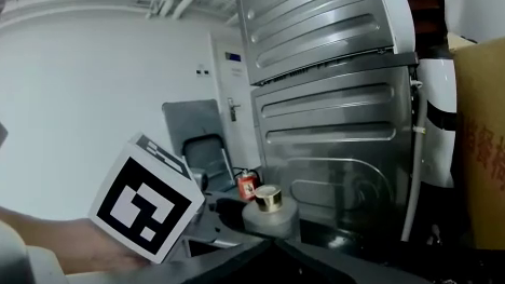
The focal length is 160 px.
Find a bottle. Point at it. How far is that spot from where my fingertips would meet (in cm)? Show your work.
Where the fingertips would meet: at (262, 237), depth ≈ 10.7 cm
Bottle: at (271, 215), depth ≈ 16.5 cm
Ahead = object depth - fingertip depth = 16.5 - 10.7 = 5.8 cm
Right of the fingertips ≈ 0.6 cm
Down from the fingertips ≈ 0.4 cm
Total distance = √(ahead² + right² + down²) = √(5.8² + 0.6² + 0.4²) = 5.8 cm
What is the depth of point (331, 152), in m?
0.45
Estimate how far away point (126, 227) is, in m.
0.08
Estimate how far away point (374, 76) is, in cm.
32.4
